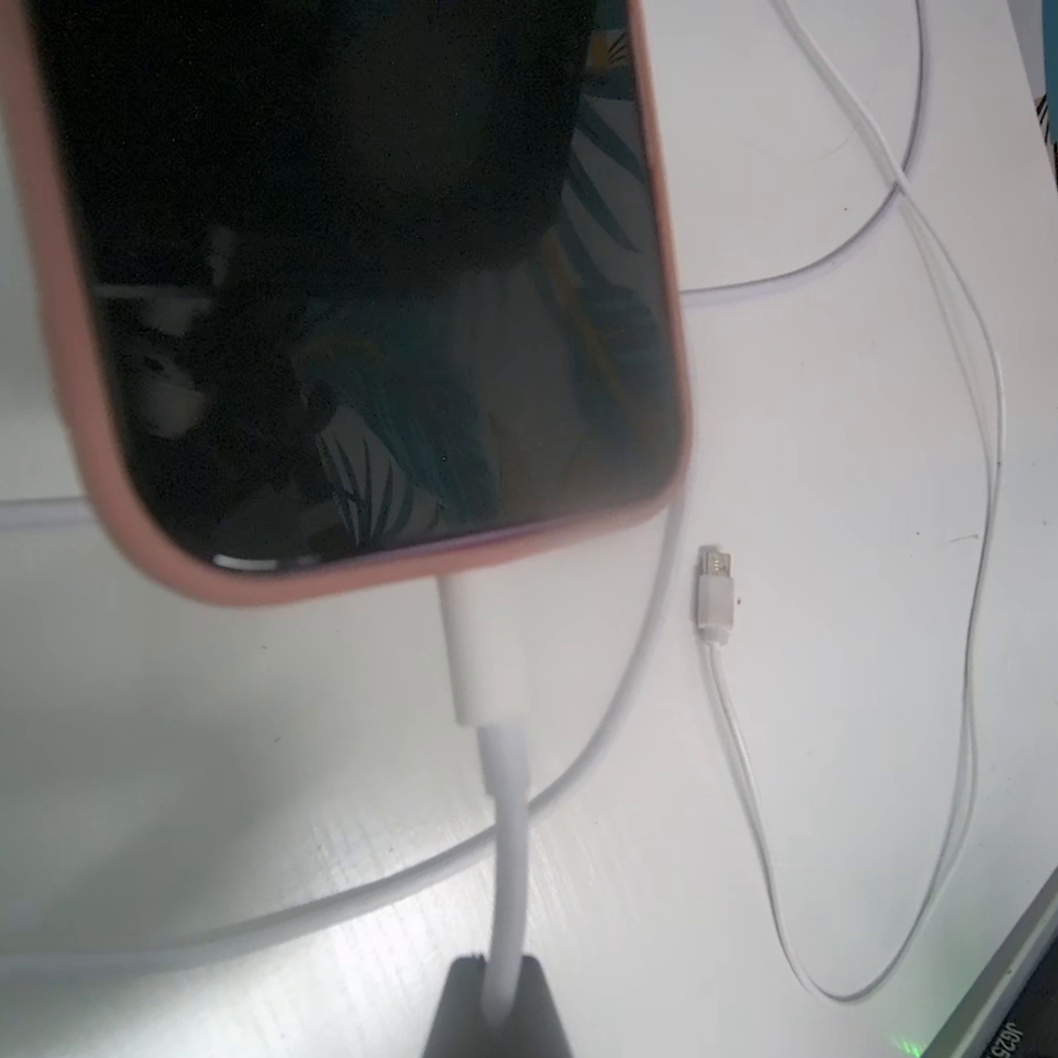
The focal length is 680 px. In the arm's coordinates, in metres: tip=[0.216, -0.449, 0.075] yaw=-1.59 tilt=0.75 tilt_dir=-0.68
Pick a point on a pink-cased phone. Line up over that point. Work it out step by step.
Pink-cased phone: at (40, 182)
Going straight down, the gripper lands at: (354, 871)
Gap right in the picture ~ -0.056 m
Gap up in the picture ~ 0.079 m
Picture right, in the arm's axes = (cos(yaw), sin(yaw)) = (cos(-1.59), sin(-1.59)) = (-0.019, -1.000)
Picture up, in the arm's axes = (-sin(yaw), cos(yaw)) = (1.000, -0.019)
Move = gap right * picture right + gap up * picture up = -0.056 * (-0.019, -1.000) + 0.079 * (1.000, -0.019) = (0.080, 0.054) m
New position = tip + move = (0.216, -0.449) + (0.080, 0.054) = (0.296, -0.395) m
Distance to move = sqrt(0.080**2 + 0.054**2) = 0.097 m
Lined up before the move (within 0.02 m)? 0.097 >= 0.02, so no
